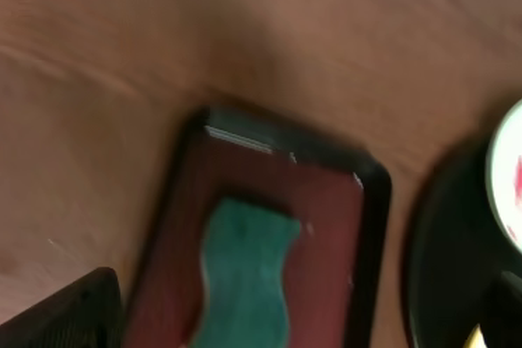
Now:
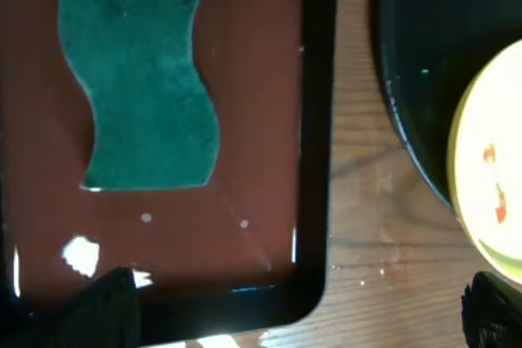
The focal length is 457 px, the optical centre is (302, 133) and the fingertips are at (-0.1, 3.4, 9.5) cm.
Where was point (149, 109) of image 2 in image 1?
[246, 304]
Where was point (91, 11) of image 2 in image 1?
[227, 229]
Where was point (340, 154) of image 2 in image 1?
out of view
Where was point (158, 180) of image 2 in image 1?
out of view
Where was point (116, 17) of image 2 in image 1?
[242, 235]
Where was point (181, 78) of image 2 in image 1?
[271, 287]
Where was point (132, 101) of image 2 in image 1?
[236, 296]
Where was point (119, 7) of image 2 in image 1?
[245, 229]
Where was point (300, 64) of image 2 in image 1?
[348, 296]
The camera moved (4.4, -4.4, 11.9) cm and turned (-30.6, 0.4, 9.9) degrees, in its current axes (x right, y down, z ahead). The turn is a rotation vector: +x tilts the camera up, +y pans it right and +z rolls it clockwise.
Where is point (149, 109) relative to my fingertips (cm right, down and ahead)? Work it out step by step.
Same point in image 1: (246, 304)
Lens distortion: small
Corrected for the turn = (246, 304) rotated by (30.6, -0.4, -9.9) degrees = (254, 60)
Disparity in x = 254 - 149 = 105 px
Pixels from centre = 254 - 302 = -48 px
Depth = (focal length × move right - pixels from centre × move ahead) / disparity = (457 × 4.4 - (-48) × 11.9) / 105 = (2010.8 - (-571.2)) / 105 = 2582 / 105 = 24.6 cm
Right of the camera = (x - centre x) × depth / focal length = (149 - 302) × 24.6 / 457 = -8.2 cm
Down from the camera = (y - centre y) × depth / focal length = (109 - 133) × 24.6 / 457 = -1.3 cm
Offset = (right, down, depth) - fingertips = (-8.2, -1.3, 24.6) - (-0.1, 3.4, 9.5) = (-8.1, -4.7, 15.1) cm
Is that point where the fingertips would close? no
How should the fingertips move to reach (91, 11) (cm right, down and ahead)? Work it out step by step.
Same point in image 1: (227, 229)
Lens distortion: small
Corrected for the turn = (227, 229) rotated by (30.6, -0.4, -9.9) degrees = (218, -8)
Disparity in x = 218 - 91 = 127 px
Pixels from centre = 218 - 302 = -84 px
Depth = (focal length × move right - pixels from centre × move ahead) / disparity = (457 × 4.4 - (-84) × 11.9) / 127 = (2010.8 - (-999.6)) / 127 = 3010.4 / 127 = 23.7 cm
Right of the camera ≈ -11.1 cm
Down from the camera ≈ -6.4 cm
Offset = (right, down, depth) - fingertips = (-11.1, -6.4, 23.7) - (-0.1, 3.4, 9.5) = (-11.0, -9.8, 14.2) cm
Is that point where the fingertips would close? no
